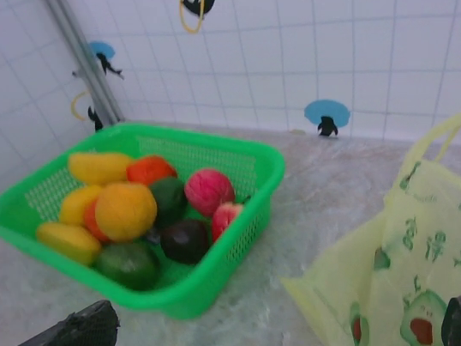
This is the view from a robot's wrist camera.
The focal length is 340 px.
Suppose a camera move to centre the pale yellow-green plastic bag at (444, 241) is too small. Which side of centre will the pale yellow-green plastic bag at (444, 241) still be on, right or left?
Options: left | right
right
If I pad the canvas so the pale yellow-green plastic bag at (444, 241) ends up centred, which side needs the extra padding, right or left?
Options: right | left
right
Should a hand pushing the red fruit at (207, 188) toward the gripper rest on its right side, camera's view?
Options: yes | no
no
